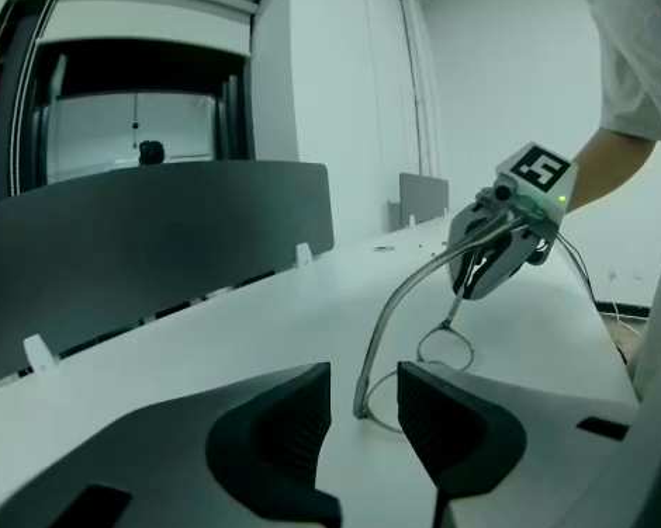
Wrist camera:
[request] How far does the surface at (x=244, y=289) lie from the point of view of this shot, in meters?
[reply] 0.446 m
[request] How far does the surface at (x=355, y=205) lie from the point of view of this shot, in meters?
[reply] 0.824 m
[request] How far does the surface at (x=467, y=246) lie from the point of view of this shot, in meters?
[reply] 0.181 m
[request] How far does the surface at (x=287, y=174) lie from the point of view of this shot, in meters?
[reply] 0.483 m
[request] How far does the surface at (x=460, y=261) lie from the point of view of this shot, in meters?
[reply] 0.185 m
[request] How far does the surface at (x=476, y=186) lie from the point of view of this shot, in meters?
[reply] 1.345 m
